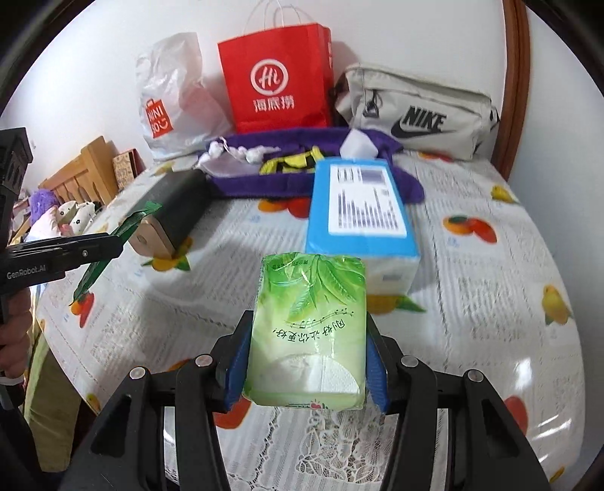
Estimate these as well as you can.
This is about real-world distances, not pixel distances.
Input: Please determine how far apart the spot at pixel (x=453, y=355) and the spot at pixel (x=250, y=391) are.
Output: 0.162 m
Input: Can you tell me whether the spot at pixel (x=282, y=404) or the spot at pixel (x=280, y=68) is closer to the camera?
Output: the spot at pixel (x=282, y=404)
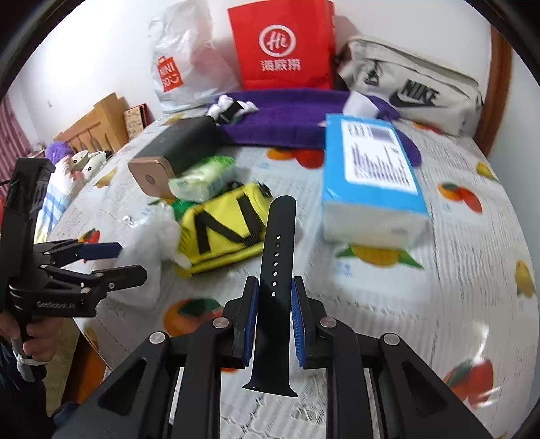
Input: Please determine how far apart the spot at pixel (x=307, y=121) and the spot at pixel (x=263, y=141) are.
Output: 0.113 m
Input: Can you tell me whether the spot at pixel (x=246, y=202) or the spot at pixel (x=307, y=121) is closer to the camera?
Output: the spot at pixel (x=246, y=202)
